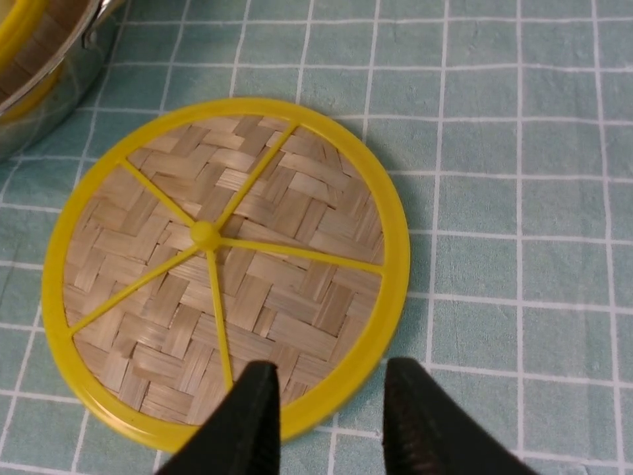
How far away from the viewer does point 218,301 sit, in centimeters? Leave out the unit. 32.6
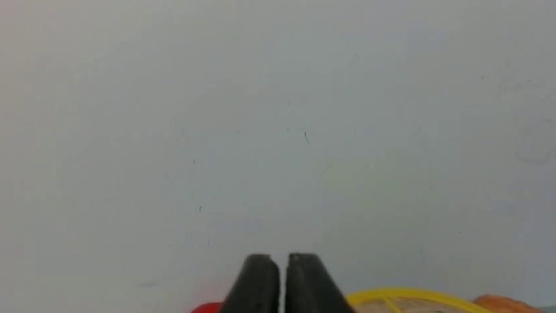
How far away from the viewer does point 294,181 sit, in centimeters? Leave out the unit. 56.4
